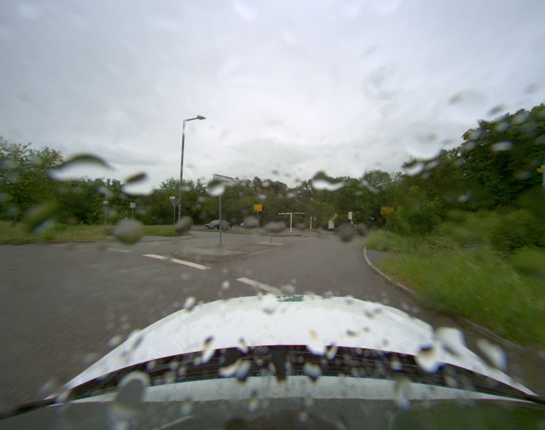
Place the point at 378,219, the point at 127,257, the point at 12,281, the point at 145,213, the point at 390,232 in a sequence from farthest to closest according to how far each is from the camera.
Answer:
the point at 378,219 → the point at 145,213 → the point at 390,232 → the point at 127,257 → the point at 12,281

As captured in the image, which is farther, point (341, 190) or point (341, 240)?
point (341, 190)

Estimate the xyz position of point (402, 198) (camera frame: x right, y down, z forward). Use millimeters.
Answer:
(10215, -1279, 16620)

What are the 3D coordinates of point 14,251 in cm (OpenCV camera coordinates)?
(-901, 125, 816)

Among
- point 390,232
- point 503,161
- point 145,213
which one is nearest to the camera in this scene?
point 390,232

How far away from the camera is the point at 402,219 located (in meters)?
12.1

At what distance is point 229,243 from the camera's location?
464 inches

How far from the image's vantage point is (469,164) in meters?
27.9

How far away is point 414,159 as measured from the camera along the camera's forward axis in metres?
16.4

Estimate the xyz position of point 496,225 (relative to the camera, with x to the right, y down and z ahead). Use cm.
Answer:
(689, 33, 638)

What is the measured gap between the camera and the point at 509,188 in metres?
24.3

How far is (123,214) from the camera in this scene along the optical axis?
40.6 metres

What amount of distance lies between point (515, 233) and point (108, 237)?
16.4 metres

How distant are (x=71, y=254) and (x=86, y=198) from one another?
47395 mm

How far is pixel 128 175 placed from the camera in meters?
28.2

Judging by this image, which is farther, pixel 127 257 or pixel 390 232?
pixel 390 232

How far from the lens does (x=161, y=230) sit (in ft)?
51.7

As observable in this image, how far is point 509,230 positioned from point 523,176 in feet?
97.9

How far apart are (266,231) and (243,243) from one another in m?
15.1

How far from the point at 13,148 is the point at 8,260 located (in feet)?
61.1

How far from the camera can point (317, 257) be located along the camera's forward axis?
8.20m

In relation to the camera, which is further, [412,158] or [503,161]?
[503,161]

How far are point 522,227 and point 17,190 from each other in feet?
98.6
